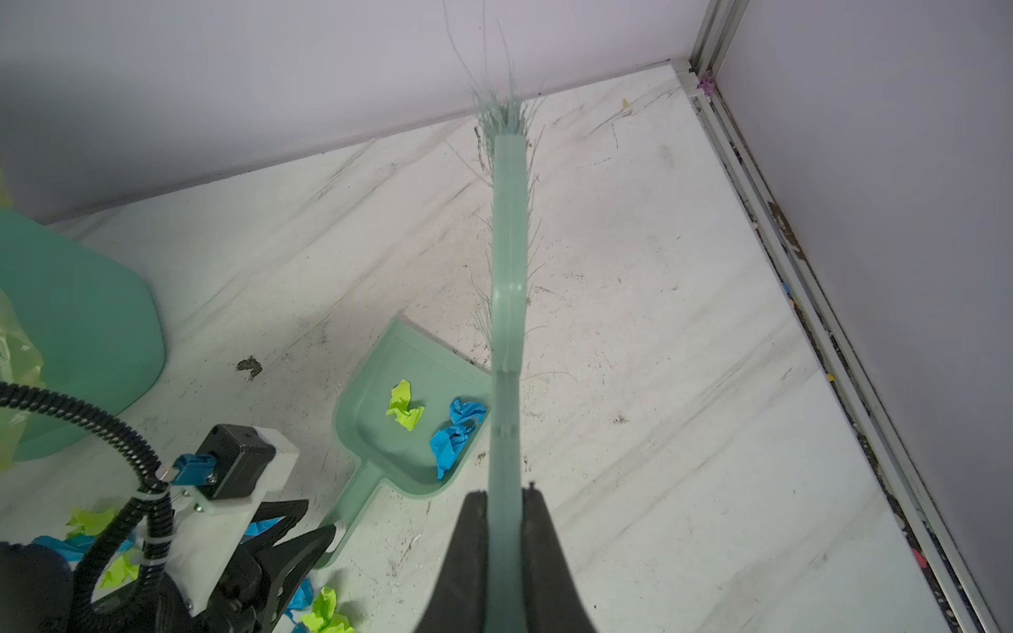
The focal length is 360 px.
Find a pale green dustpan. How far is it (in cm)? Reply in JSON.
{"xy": [395, 456], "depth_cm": 35.5}
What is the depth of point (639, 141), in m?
0.45
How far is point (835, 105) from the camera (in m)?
0.35
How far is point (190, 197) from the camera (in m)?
0.51
